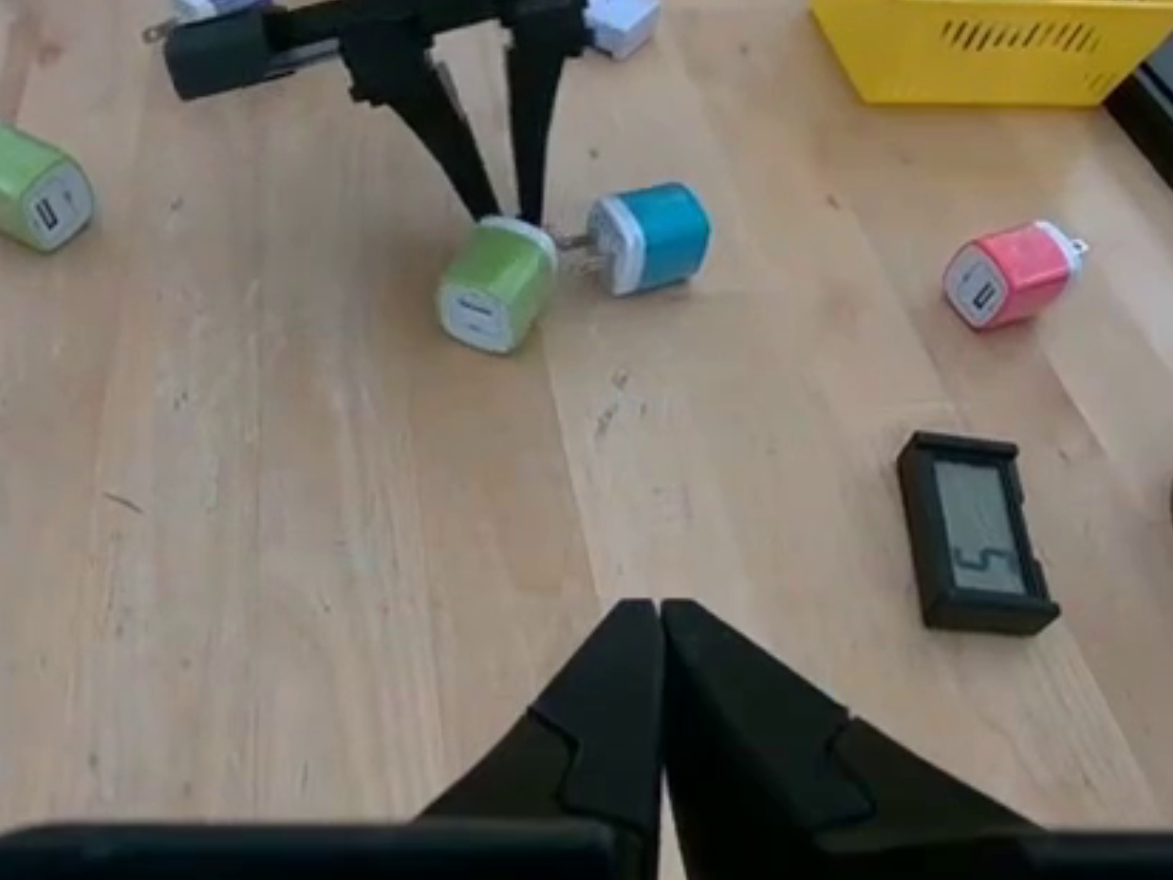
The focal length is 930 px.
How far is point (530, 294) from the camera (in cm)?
30.4
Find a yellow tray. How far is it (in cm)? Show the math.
Pixel: (1014, 27)
Edges: (824, 34), (1168, 34)
Span in pixels = 1168 − 824 = 344 px
Actual span ≈ 15.0 cm
Depth = focal length × actual span / span in pixels = 930 × 15.0 / 344 = 40.6 cm
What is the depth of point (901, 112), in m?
0.426
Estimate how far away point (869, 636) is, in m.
0.268
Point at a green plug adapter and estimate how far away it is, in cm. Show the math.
Pixel: (496, 289)
Edges: (467, 342), (527, 222)
Span in pixels = √((527 − 467)² + (342 − 222)²) = 134 px
Actual span ≈ 4.4 cm
Depth = focal length × actual span / span in pixels = 930 × 4.4 / 134 = 30.5 cm
